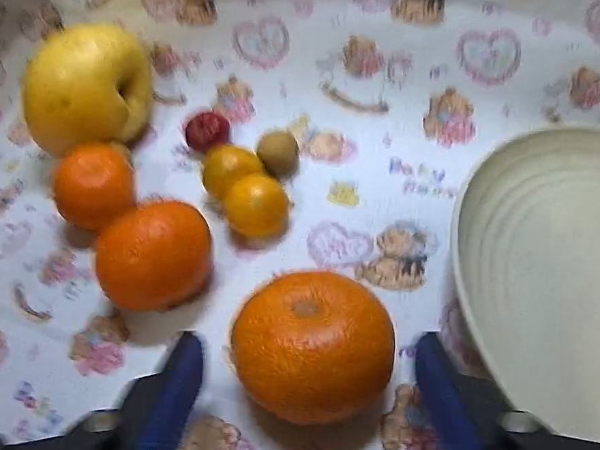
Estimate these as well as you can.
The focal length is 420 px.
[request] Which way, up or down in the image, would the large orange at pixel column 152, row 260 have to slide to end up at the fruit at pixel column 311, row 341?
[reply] down
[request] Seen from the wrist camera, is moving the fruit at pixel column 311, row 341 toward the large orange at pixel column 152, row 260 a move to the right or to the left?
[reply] left
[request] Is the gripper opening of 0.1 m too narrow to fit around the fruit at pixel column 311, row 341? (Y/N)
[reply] N
